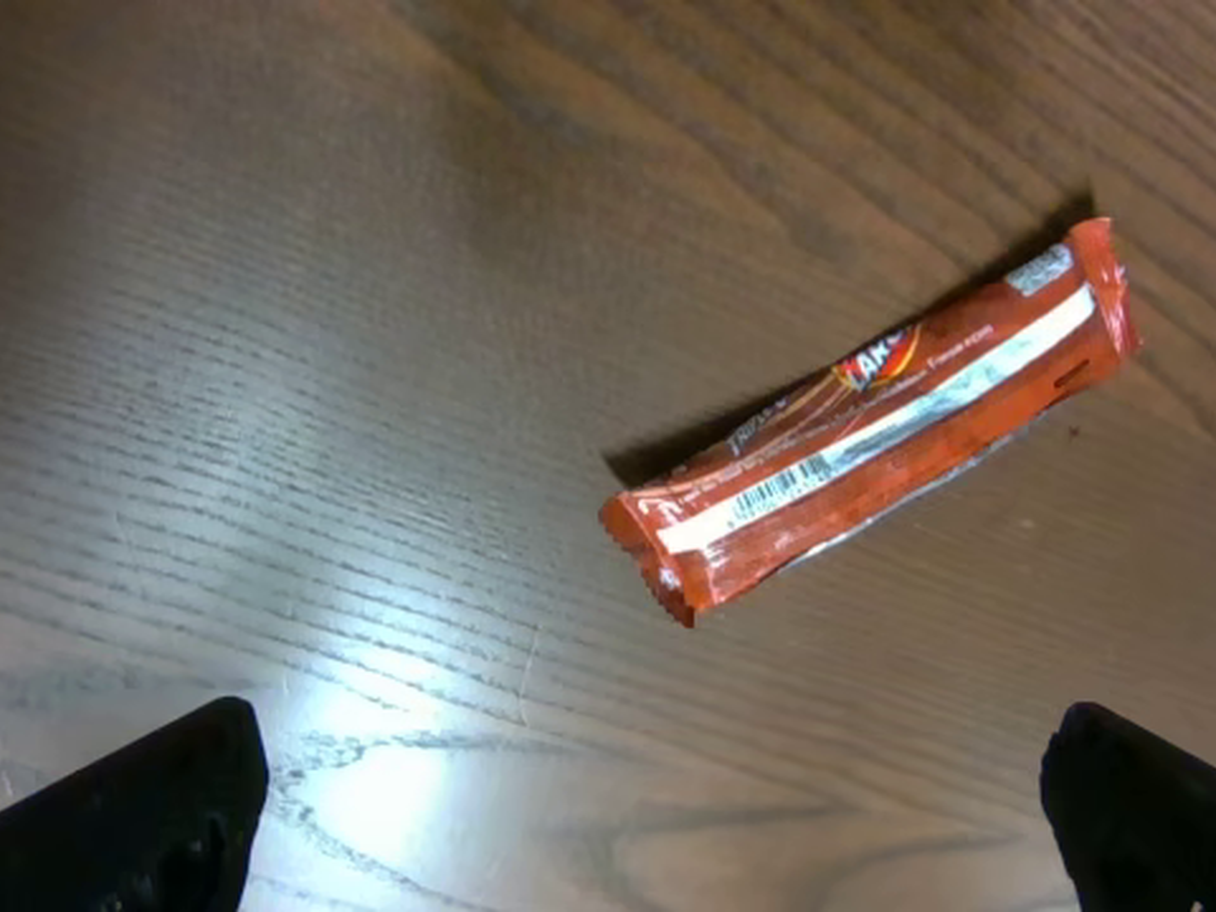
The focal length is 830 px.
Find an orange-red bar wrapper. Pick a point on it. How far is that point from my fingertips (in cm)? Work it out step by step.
Where the fingertips would meet: pixel (642, 749), depth ≈ 9.5 cm
Orange-red bar wrapper: pixel (900, 416), depth ≈ 24.4 cm
Ahead = object depth − fingertip depth = 24.4 − 9.5 = 14.9 cm
Right of the fingertips ≈ 7.5 cm
Down from the fingertips ≈ -4.6 cm
Total distance = √(ahead² + right² + down²) = √(14.9² + 7.5² + (-4.6)²) = 17.3 cm
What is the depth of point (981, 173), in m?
0.248
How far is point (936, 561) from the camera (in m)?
0.290
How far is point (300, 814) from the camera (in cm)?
26.8
